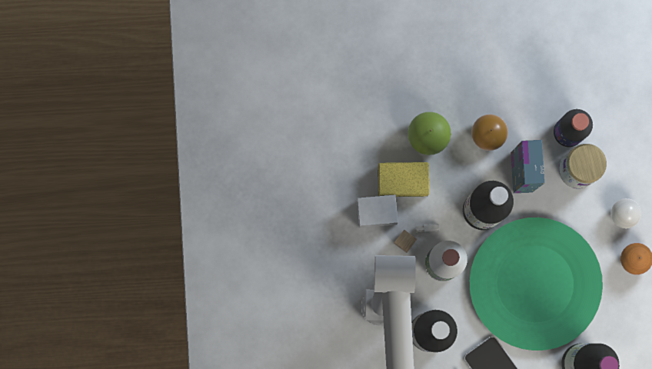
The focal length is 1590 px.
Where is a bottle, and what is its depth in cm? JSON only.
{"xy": [487, 205], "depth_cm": 281.3}
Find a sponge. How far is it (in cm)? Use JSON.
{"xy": [404, 179], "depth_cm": 301.3}
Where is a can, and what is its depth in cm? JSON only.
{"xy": [582, 166], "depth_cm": 294.3}
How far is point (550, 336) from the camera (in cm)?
300.9
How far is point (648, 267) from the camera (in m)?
2.992
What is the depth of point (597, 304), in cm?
301.3
